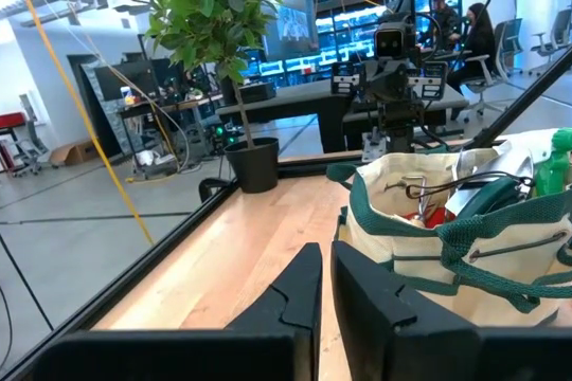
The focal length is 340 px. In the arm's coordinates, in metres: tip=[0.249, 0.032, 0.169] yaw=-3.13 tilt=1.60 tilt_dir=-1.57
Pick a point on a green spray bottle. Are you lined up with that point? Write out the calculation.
Green spray bottle: pixel (570, 139)
Spot straight below the gripper: below the image
Error right in the image ≈ 0.169 m
Error up in the image ≈ 0.118 m
Image right, in the arm's axes = (cos(yaw), sin(yaw)) = (cos(-3.13), sin(-3.13)) = (-1.000, -0.012)
Image up, in the arm's axes = (-sin(yaw), cos(yaw)) = (0.012, -1.000)
Move = error right · image right + error up · image up = 0.169 · (-1.000, -0.012) + 0.118 · (0.012, -1.000) = (-0.168, -0.120) m
Target = tip + move = (0.249, 0.032) + (-0.168, -0.120) = (0.081, -0.088) m
Length of the move = √((-0.168)² + (-0.120)²) = 0.206 m
Lined up (within 0.02 m)? 0.206 ≥ 0.02, so no
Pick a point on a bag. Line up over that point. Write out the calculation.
Bag: pixel (495, 264)
Spot straight below the gripper: below the image
Error right in the image ≈ 0.108 m
Error up in the image ≈ 0.090 m
Image right, in the arm's axes = (cos(yaw), sin(yaw)) = (cos(-3.13), sin(-3.13)) = (-1.000, -0.012)
Image up, in the arm's axes = (-sin(yaw), cos(yaw)) = (0.012, -1.000)
Move = error right · image right + error up · image up = 0.108 · (-1.000, -0.012) + 0.090 · (0.012, -1.000) = (-0.107, -0.091) m
Target = tip + move = (0.249, 0.032) + (-0.107, -0.091) = (0.142, -0.059) m
Length of the move = √((-0.107)² + (-0.091)²) = 0.140 m
Lined up before the move (within 0.02 m)? 0.140 ≥ 0.02, so no
